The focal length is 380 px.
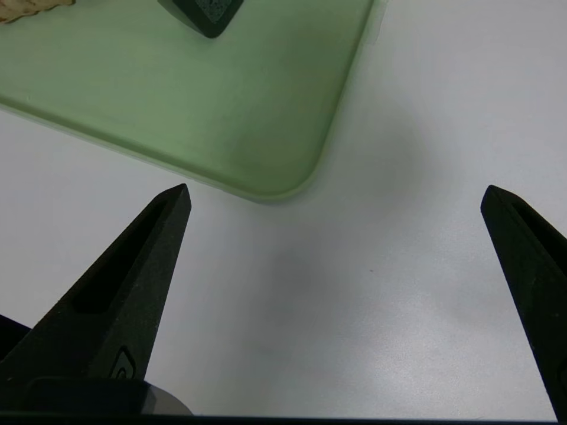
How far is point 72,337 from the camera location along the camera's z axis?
6.6 cm

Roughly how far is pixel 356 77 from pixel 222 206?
0.114 meters

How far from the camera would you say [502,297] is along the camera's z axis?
0.212 m

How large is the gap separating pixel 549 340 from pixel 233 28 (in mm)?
233

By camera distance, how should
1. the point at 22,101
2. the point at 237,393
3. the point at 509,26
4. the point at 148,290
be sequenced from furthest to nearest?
the point at 22,101, the point at 237,393, the point at 509,26, the point at 148,290

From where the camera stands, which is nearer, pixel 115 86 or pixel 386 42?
pixel 386 42

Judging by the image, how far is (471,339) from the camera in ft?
0.709

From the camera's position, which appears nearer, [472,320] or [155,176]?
[472,320]

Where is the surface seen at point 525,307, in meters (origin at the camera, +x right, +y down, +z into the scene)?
(0.058, 0.023, 0.088)

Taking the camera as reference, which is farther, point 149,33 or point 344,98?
point 149,33

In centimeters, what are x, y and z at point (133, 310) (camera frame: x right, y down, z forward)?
(-3.0, 2.0, 7.7)

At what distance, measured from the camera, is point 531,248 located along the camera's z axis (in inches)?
3.38

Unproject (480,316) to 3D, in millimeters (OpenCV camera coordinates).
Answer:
(114, 60, 215)

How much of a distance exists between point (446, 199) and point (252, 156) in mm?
119

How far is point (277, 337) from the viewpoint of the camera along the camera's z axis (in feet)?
0.788

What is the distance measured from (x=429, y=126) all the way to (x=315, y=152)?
0.069 metres

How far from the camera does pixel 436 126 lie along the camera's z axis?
0.716ft

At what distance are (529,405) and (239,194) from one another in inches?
8.27

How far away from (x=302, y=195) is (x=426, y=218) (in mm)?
74

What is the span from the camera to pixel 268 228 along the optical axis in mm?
240

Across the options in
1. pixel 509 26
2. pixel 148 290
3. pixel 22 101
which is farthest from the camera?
pixel 22 101

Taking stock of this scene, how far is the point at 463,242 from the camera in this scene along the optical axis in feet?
0.709

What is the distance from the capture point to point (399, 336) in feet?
0.736
